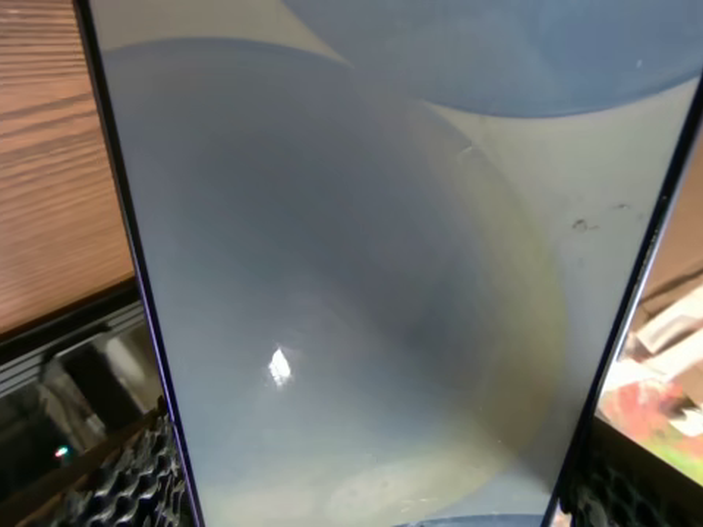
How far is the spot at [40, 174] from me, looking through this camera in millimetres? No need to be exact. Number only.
210
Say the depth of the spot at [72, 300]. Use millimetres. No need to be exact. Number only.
336
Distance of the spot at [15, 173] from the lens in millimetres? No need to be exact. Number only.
200
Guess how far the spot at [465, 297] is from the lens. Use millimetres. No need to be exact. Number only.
70
